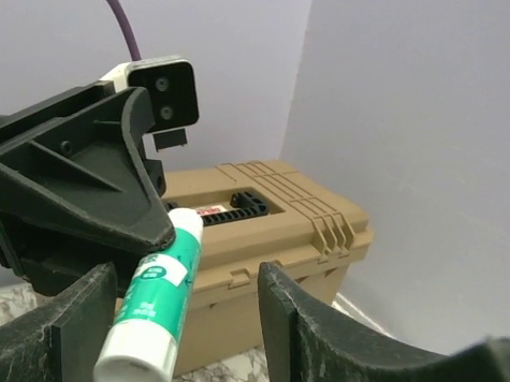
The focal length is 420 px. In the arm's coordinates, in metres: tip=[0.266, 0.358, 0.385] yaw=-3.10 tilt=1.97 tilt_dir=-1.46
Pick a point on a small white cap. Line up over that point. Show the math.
Small white cap: pixel (135, 366)
Going straight down, the gripper lands at: (185, 273)
Gap right in the image ~ -0.011 m
Gap up in the image ~ -0.050 m
Image right, in the arm's axes = (cos(yaw), sin(yaw)) = (cos(-3.10), sin(-3.10)) = (-0.999, -0.042)
Image up, in the arm's axes = (-sin(yaw), cos(yaw)) = (0.042, -0.999)
Move = gap right * image right + gap up * image up = -0.011 * (-0.999, -0.042) + (-0.050) * (0.042, -0.999) = (0.009, 0.050) m
Target = tip + move = (0.266, 0.358) + (0.009, 0.050) = (0.275, 0.408) m
Length of the move = sqrt(0.009**2 + 0.050**2) = 0.051 m
Lined up before moving (within 0.02 m)? 0.051 >= 0.02, so no
